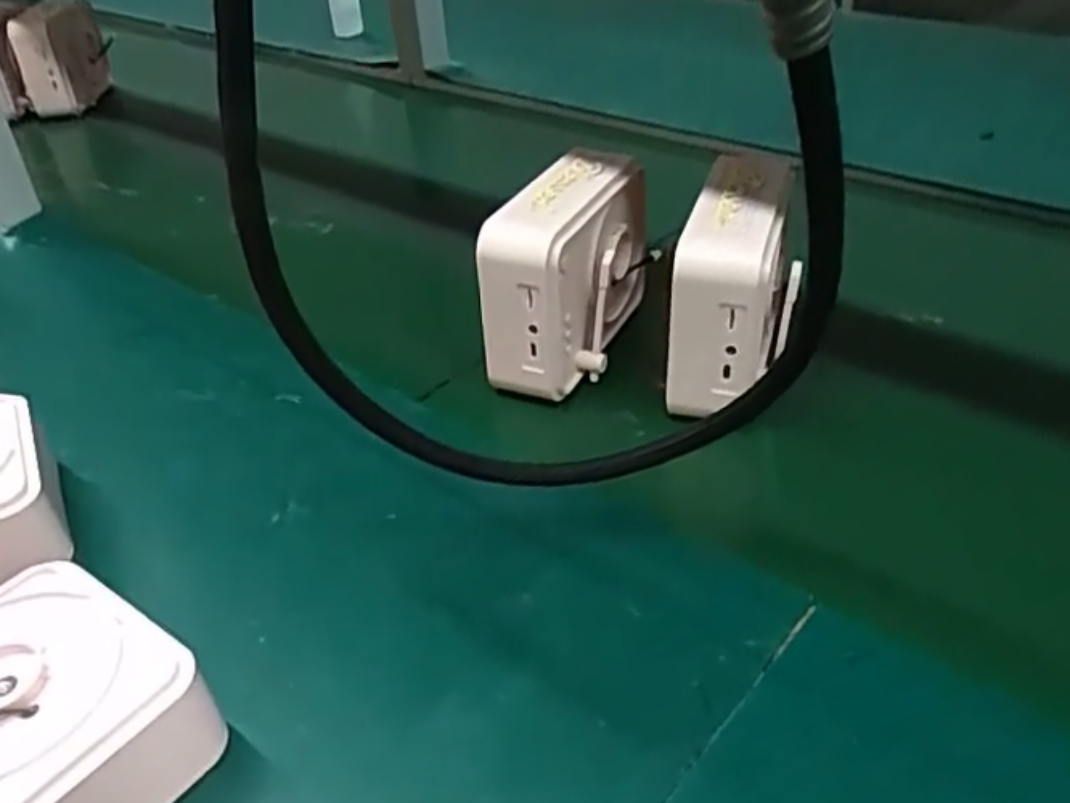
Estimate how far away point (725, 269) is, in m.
0.432
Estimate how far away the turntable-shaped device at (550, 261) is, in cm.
50.2
